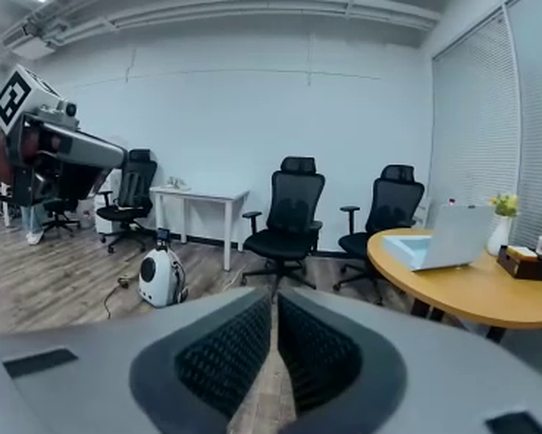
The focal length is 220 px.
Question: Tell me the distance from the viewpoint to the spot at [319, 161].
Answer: approx. 2.374 m

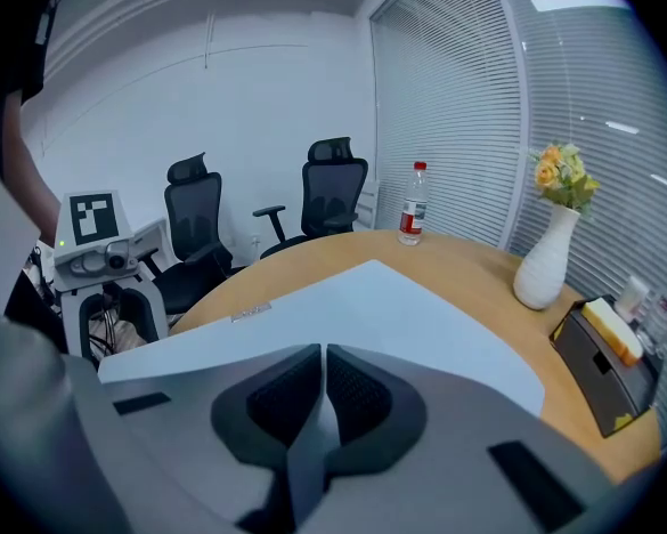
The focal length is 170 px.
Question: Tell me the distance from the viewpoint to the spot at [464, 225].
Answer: approx. 0.706 m

